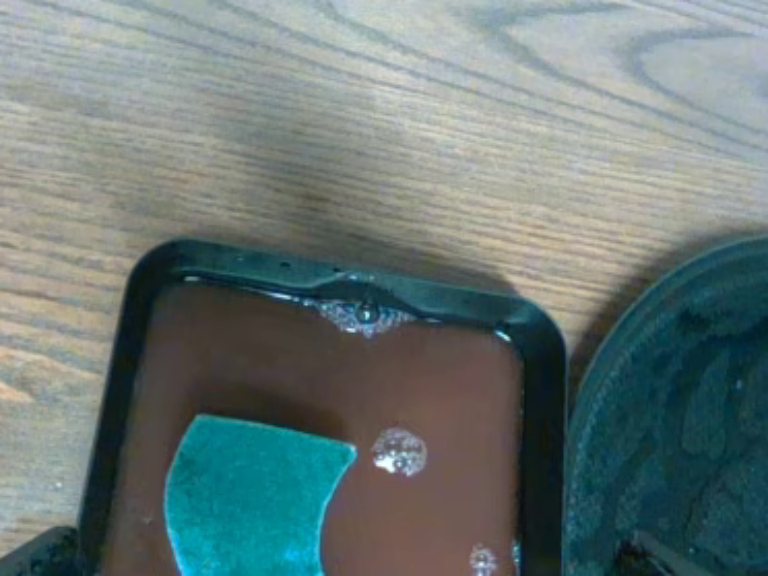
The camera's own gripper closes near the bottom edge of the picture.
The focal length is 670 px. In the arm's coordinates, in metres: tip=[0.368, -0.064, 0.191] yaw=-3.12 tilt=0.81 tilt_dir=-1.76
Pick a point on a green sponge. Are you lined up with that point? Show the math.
Green sponge: at (254, 473)
Going straight down, the gripper lands at: (246, 558)
Error right in the image ≈ 0.002 m
Error up in the image ≈ 0.031 m
Image right, in the arm's axes = (cos(yaw), sin(yaw)) = (cos(-3.12), sin(-3.12)) = (-1.000, -0.022)
Image up, in the arm's axes = (-sin(yaw), cos(yaw)) = (0.022, -1.000)
Move = error right × image right + error up × image up = 0.002 × (-1.000, -0.022) + 0.031 × (0.022, -1.000) = (-0.001, -0.031) m
Goal = tip + move = (0.368, -0.064) + (-0.001, -0.031) = (0.367, -0.095) m
Length of the move = √((-0.001)² + (-0.031)²) = 0.031 m
Lined up (within 0.02 m)? 0.031 ≥ 0.02, so no
